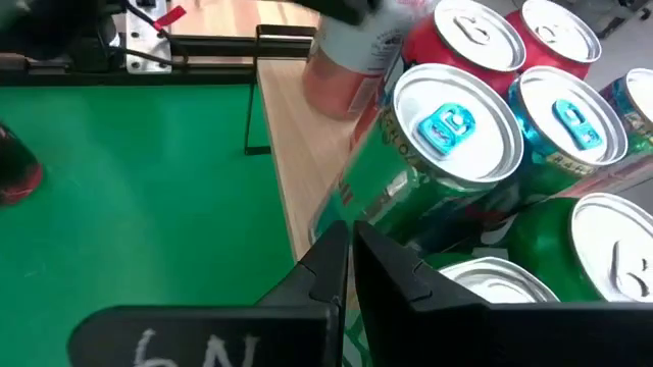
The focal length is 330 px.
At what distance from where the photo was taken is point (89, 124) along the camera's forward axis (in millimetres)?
372

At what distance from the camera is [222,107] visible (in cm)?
43.1

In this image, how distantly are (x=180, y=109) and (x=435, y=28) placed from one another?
342 millimetres

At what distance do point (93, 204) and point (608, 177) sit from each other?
41.9 cm

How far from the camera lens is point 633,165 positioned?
166mm

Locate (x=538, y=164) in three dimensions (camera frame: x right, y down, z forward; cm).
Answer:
(8.6, -0.6, 13.3)

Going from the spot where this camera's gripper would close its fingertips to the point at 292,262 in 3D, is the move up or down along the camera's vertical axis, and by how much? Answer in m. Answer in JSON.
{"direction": "down", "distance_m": 0.071}

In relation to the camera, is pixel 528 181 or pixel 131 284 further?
pixel 131 284

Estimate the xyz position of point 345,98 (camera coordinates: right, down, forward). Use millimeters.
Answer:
(16, -62, 252)

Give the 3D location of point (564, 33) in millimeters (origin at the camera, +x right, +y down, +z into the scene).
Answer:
(143, -87, 195)

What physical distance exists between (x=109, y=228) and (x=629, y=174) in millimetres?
407

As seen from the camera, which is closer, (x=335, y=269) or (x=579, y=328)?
(x=579, y=328)

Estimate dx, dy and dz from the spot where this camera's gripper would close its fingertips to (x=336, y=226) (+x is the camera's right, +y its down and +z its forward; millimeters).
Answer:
(-7, -4, -10)

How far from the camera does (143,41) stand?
42.1cm

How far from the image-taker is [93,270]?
307 millimetres

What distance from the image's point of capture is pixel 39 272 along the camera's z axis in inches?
11.62

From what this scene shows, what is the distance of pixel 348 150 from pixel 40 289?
29.7cm

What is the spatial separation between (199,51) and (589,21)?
3423 mm

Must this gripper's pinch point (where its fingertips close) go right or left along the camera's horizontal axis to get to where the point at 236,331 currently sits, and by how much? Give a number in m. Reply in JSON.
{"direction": "left", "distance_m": 0.020}

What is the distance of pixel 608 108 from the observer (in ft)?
0.475

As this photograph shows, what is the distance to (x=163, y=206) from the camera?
35.2 cm

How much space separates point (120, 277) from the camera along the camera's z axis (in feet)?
1.018

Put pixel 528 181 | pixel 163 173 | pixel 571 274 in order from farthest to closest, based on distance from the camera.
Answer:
1. pixel 163 173
2. pixel 528 181
3. pixel 571 274

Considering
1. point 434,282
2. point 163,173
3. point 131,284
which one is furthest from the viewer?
point 163,173

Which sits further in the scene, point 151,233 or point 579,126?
point 151,233

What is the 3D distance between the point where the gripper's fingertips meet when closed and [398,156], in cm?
3.4
